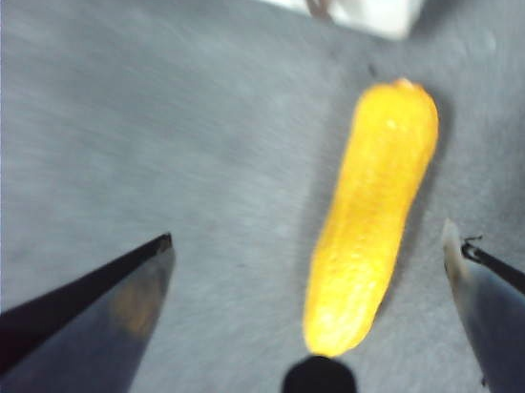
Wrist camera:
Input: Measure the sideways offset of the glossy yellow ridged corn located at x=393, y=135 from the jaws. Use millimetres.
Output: I'd say 37 mm right.
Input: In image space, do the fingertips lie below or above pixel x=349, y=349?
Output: The fingertips appear above pixel x=349, y=349 in the image.
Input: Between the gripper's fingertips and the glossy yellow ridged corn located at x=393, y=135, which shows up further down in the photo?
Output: The gripper's fingertips are further down in the photo.
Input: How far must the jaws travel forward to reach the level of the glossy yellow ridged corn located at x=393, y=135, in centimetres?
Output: 7.1 cm from the fingertips.
